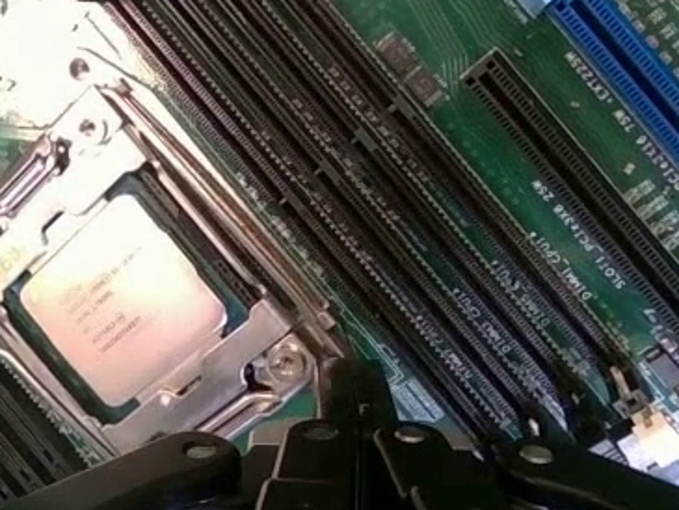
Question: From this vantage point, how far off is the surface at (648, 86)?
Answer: 134 mm

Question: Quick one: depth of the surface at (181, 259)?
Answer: 163 mm

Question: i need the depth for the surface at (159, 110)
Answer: 160 mm

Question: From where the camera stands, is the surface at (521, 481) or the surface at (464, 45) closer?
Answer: The surface at (521, 481)

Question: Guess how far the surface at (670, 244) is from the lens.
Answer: 150 mm

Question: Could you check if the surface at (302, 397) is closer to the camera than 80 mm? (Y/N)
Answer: N

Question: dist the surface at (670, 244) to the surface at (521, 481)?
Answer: 69 mm

